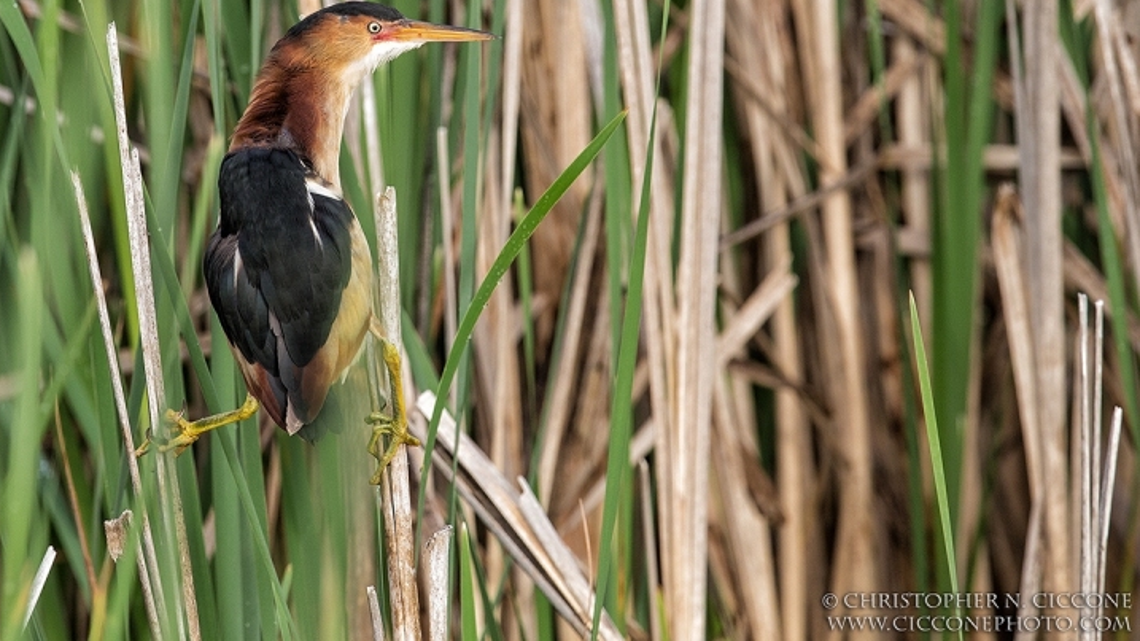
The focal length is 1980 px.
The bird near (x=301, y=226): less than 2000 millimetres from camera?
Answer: Yes
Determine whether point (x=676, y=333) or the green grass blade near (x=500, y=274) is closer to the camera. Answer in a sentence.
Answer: Comparing how far point (x=676, y=333) and the green grass blade near (x=500, y=274) are from the camera, the nearer is the green grass blade near (x=500, y=274).
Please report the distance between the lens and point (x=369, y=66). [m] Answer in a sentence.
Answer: Point (x=369, y=66) is at a depth of 0.976 metres.
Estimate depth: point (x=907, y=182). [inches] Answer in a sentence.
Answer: The estimated depth of point (x=907, y=182) from the camera is 49.0 inches.
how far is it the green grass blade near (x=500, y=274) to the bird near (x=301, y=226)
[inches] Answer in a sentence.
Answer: The green grass blade near (x=500, y=274) and the bird near (x=301, y=226) are 6.1 inches apart.
